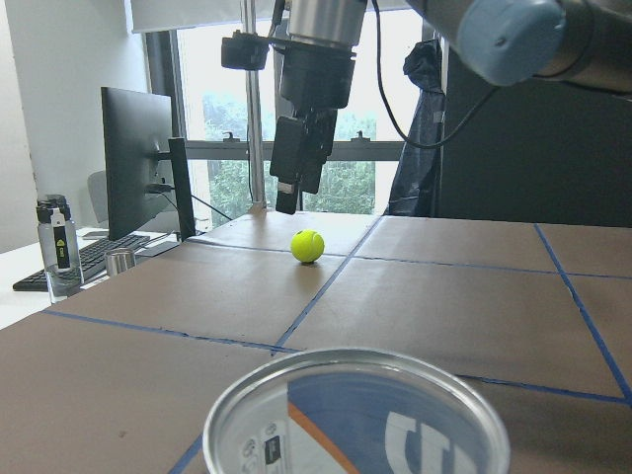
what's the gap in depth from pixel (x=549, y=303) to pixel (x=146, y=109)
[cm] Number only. 40.9
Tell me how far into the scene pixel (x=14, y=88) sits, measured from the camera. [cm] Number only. 195.5
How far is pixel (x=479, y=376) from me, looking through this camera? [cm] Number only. 51.9
